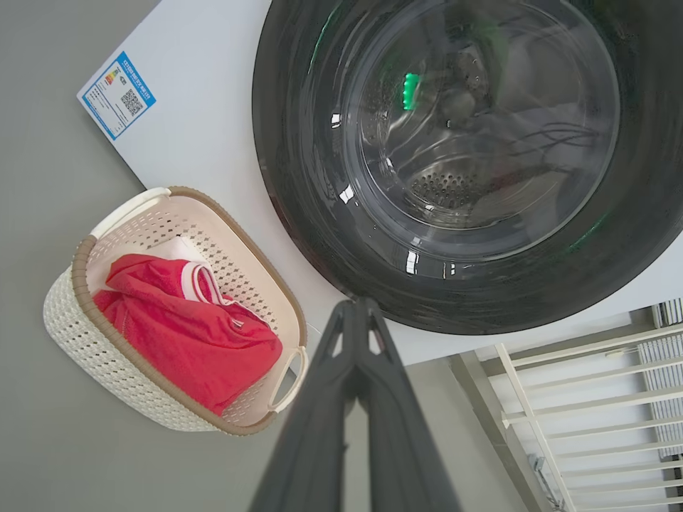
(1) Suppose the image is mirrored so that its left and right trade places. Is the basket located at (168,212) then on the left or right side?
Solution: right
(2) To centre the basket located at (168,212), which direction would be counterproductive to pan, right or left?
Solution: right
